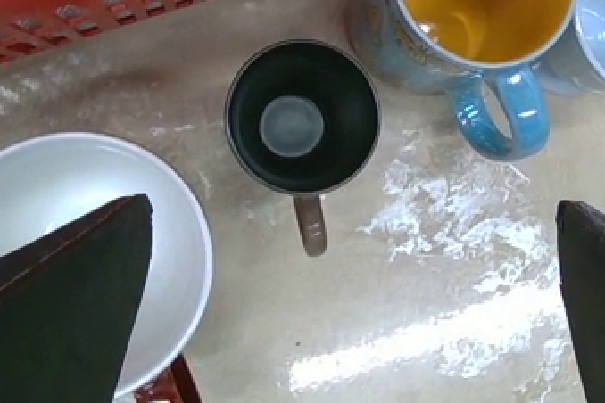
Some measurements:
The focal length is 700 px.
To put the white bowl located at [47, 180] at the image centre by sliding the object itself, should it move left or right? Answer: right
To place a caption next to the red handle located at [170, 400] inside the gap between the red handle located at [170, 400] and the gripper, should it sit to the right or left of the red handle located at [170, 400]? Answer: right
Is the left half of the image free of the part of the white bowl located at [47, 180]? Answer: no
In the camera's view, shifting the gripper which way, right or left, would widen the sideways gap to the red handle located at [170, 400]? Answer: right
